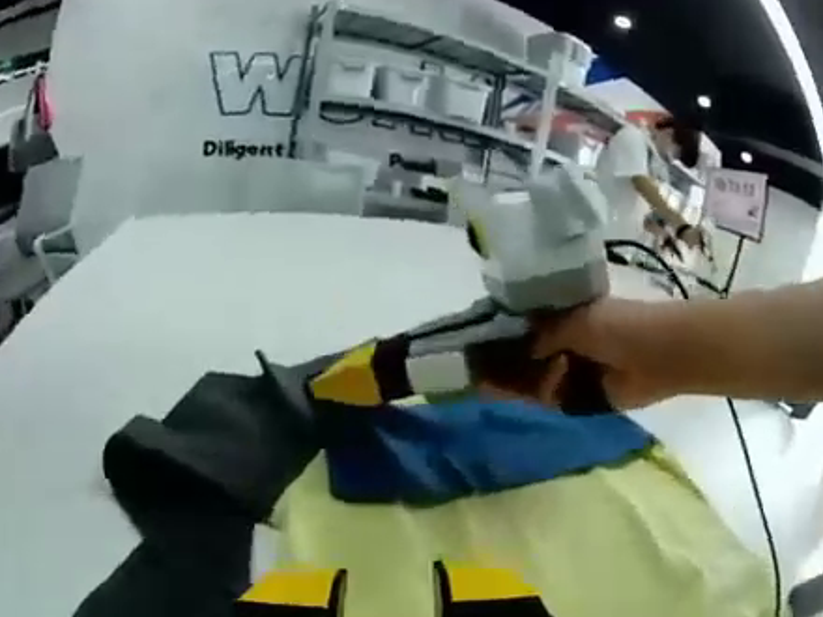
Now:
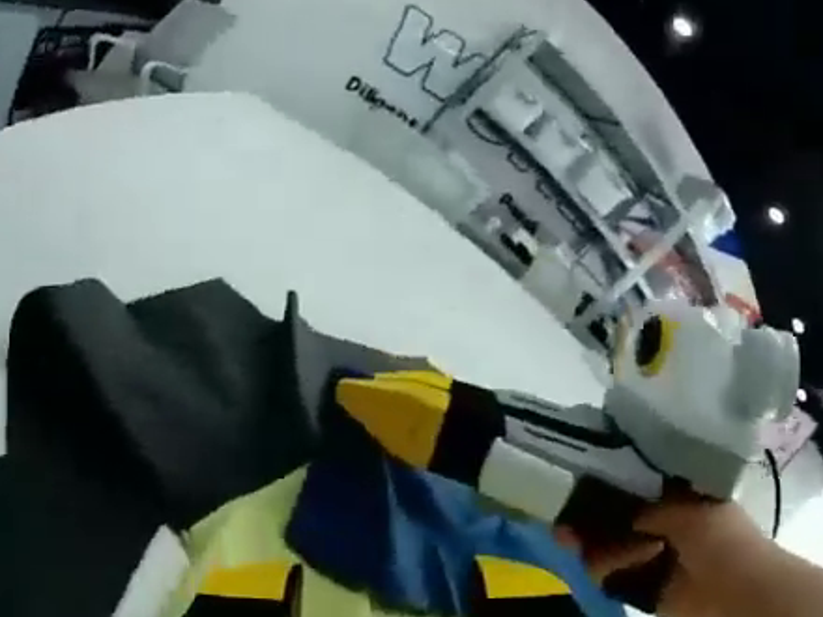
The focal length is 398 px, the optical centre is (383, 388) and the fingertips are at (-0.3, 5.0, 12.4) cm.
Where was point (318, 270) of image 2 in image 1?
[279, 311]
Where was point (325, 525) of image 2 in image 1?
[353, 473]
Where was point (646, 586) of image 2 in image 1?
[591, 391]
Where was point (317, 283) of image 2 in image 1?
[281, 324]
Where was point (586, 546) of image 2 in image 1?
[516, 387]
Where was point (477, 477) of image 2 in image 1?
[412, 387]
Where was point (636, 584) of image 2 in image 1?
[582, 394]
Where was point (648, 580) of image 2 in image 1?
[595, 384]
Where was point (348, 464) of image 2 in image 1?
[350, 430]
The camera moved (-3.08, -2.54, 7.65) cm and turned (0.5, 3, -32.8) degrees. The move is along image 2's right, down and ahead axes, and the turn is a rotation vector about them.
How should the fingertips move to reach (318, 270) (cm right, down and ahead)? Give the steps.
Same point in image 1: (279, 311)
Lens distortion: too large to triangulate
Estimated depth ≈ 32.1 cm
Right of the camera ≈ -5.4 cm
Down from the camera ≈ -10.0 cm
From the fingertips = (right, down, depth) − fingertips = (-5.4, -10.0, 32.1) − (-0.3, 5.0, 12.4) = (-5.1, -15.0, 19.7) cm
Is that point where the fingertips would close? no
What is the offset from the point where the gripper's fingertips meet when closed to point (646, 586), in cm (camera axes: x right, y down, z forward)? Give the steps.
Same point in image 1: (591, 391)
Lens distortion: too large to triangulate
Estimated depth ≈ 14.0 cm
Right of the camera ≈ 12.4 cm
Down from the camera ≈ 9.4 cm
From the fingertips = (right, down, depth) − fingertips = (12.4, 9.4, 14.0) − (-0.3, 5.0, 12.4) = (12.7, 4.4, 1.6) cm
Is that point where the fingertips would close? no
